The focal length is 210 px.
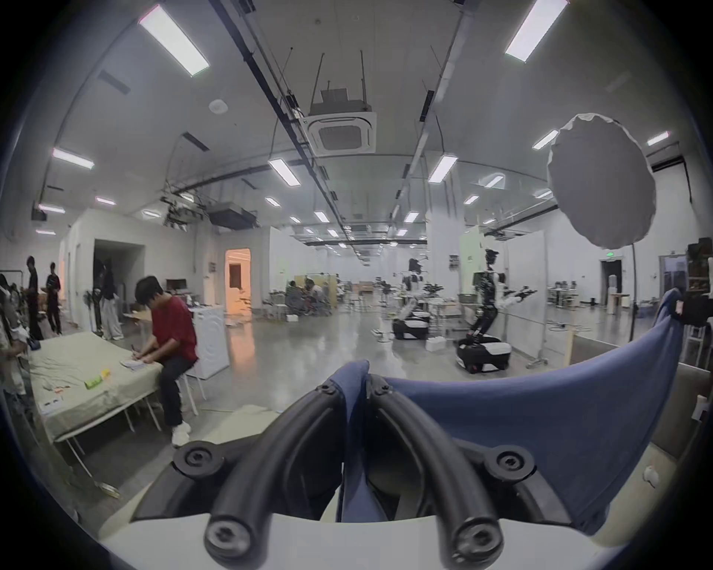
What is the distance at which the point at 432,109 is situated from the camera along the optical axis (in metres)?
2.945

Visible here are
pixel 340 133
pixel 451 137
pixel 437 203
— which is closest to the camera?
pixel 340 133

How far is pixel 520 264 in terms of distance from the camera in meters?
2.575

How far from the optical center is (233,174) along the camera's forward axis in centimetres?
403.8

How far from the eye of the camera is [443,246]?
6.023m

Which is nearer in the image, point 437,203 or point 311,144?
point 311,144

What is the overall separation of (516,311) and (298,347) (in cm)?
381.5

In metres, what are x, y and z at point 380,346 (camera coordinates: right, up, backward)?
(0.434, -1.092, -3.706)

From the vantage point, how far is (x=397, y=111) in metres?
4.004

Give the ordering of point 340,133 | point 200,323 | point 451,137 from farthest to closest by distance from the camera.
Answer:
point 451,137 > point 340,133 > point 200,323

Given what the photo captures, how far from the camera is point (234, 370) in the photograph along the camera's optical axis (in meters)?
2.428

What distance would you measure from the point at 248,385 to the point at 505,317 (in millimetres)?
3997

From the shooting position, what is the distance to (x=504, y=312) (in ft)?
10.085

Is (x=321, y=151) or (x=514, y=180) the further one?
(x=514, y=180)

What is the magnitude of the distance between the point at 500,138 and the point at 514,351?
5.792 m

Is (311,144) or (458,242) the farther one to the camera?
(458,242)

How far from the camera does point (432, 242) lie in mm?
6140

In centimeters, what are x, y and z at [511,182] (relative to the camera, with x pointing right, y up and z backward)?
(613.0, 409.6, -621.4)

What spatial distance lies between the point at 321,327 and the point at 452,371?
352.3 cm

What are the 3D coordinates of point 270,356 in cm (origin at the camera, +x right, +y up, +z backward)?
(-141.4, -114.3, -314.4)

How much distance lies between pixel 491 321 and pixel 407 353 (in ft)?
4.780

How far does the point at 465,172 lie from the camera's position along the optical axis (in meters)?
6.273

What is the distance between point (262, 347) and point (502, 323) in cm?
437.4
